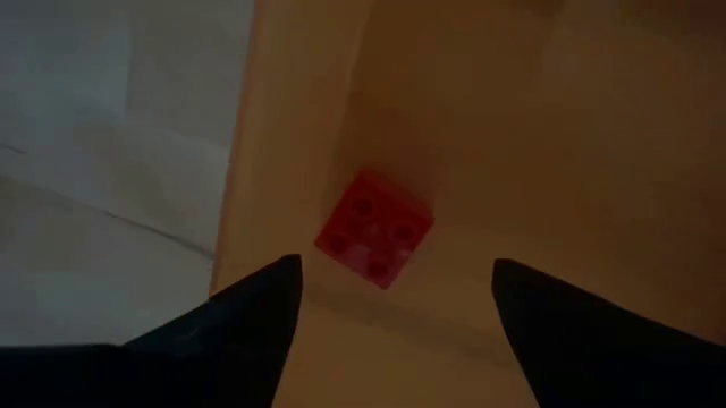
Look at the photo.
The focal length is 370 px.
(1) Which one is deeper in the image, point (627, 91) or point (39, 305)?
Solution: Point (39, 305) is further.
(2) Which has the lower depth value, point (38, 338) or point (313, 288)?
Solution: The closer one is point (313, 288).
(3) From where this photo was taken, how far away is point (290, 360)? Answer in centimetres.
Solution: Around 17.6 cm.
(4) For this image, determine the depth of point (585, 211). Answer in centimetres.
Solution: 14.0 cm from the camera.
(5) From the camera, how far is point (511, 78)? Answer in centimetres.
Solution: It's roughly 13.2 cm from the lens.
